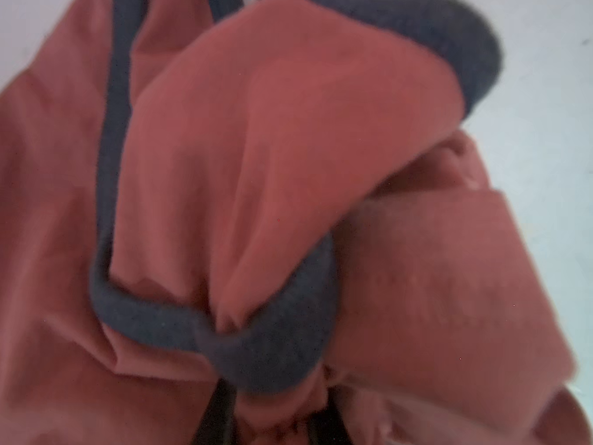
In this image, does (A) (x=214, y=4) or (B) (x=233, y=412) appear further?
(A) (x=214, y=4)

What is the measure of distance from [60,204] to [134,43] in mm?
70

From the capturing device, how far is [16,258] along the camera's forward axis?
0.114m

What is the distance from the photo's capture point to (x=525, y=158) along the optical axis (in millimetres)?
119

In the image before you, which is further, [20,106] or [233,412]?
[20,106]

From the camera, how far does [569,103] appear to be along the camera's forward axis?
4.55 inches

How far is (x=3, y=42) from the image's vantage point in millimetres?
140

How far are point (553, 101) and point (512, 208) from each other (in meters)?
0.039

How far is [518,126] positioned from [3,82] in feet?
0.803

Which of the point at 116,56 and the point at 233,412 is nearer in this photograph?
the point at 233,412

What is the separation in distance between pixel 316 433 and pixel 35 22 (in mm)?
209

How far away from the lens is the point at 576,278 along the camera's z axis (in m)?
0.120

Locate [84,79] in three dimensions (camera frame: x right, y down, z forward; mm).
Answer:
(-96, -60, 121)

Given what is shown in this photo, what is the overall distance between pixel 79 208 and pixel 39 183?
0.026 m

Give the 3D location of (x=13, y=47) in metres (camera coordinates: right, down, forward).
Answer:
(-0.152, -0.087, 0.139)

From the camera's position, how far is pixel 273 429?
66 mm

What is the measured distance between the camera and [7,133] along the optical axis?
0.397 feet

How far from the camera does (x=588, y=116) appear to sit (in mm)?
115

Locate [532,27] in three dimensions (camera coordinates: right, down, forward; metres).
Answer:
(0.086, -0.068, 0.115)

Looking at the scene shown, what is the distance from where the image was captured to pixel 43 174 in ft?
0.393
